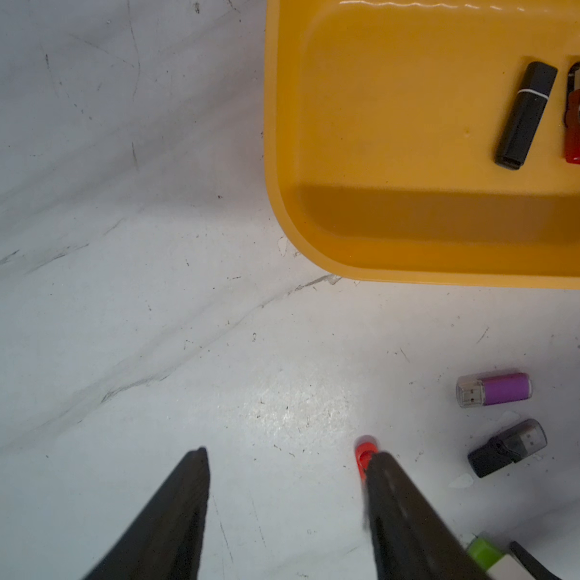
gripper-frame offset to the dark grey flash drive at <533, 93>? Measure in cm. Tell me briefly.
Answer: Shift 14.2 cm right, 9.6 cm up and 15.8 cm forward.
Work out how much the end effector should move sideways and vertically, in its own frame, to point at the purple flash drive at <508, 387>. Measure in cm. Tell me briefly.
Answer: Shift 14.6 cm right and 7.1 cm down.
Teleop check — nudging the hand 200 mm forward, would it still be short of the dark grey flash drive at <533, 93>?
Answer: no
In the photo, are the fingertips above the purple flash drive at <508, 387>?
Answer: No.
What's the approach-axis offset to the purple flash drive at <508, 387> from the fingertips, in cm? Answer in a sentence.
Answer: The purple flash drive at <508, 387> lies ahead of the gripper tips, along the gripper axis, by 10.7 cm.
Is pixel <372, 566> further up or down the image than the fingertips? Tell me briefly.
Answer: Pixel <372, 566> is further down in the image.
